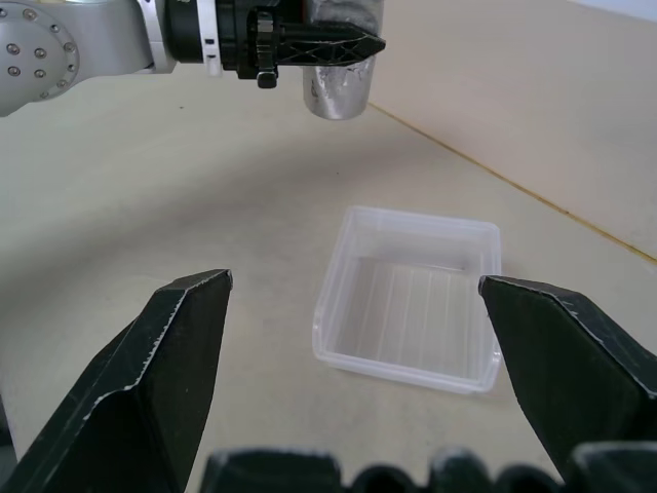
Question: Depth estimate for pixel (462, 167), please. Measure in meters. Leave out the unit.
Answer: 0.361

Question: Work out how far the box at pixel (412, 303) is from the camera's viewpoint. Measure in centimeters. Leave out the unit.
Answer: 27.8

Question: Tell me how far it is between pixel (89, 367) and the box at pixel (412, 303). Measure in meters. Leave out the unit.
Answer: 0.238

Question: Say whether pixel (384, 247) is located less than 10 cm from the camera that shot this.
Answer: No.

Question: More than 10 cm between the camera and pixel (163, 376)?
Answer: No.

